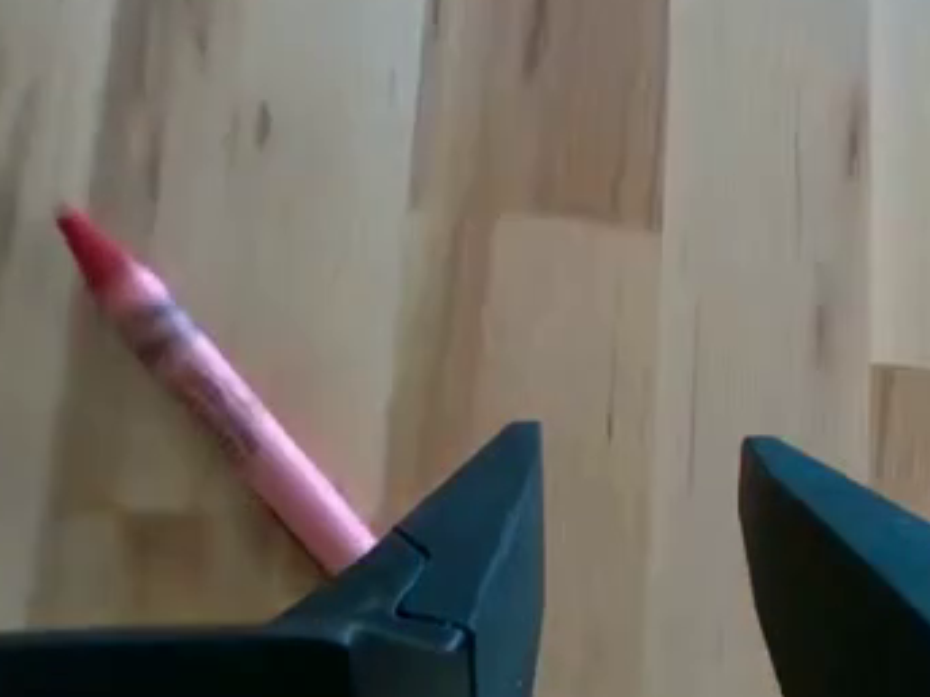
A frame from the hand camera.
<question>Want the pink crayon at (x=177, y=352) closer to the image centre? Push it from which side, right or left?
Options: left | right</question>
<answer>left</answer>
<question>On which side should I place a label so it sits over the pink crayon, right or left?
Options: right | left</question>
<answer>left</answer>
